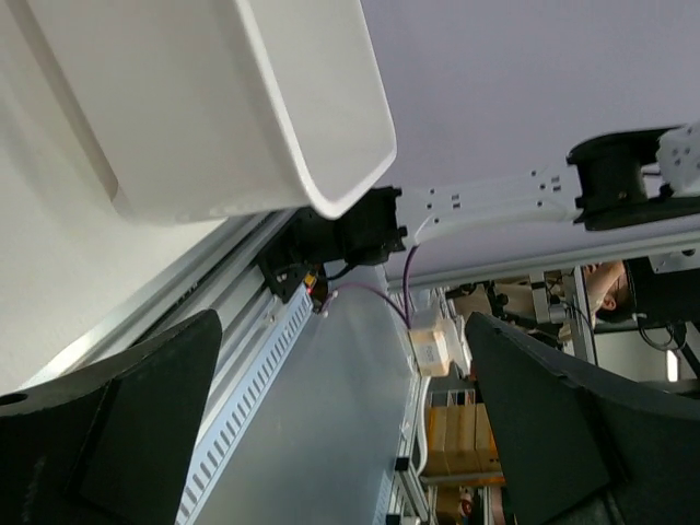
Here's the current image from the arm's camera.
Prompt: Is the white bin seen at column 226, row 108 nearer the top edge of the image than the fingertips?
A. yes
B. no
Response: A

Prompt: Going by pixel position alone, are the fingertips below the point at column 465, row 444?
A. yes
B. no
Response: B

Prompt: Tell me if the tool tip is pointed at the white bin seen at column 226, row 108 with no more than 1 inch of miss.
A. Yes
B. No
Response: B

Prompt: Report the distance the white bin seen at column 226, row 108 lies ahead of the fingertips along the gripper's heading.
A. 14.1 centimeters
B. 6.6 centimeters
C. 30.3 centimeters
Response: A

